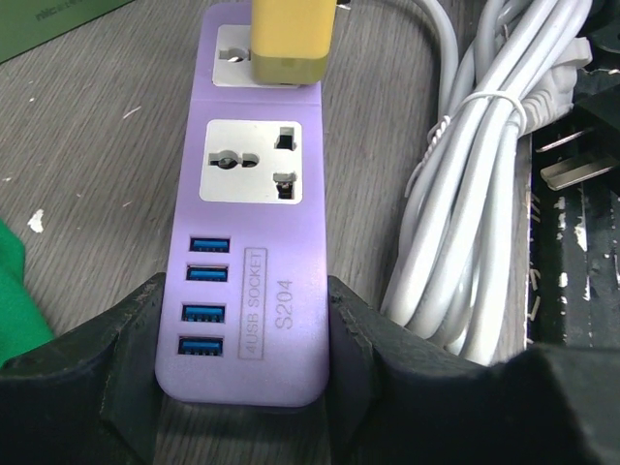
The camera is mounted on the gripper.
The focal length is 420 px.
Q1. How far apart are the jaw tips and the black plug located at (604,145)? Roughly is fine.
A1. 0.14 m

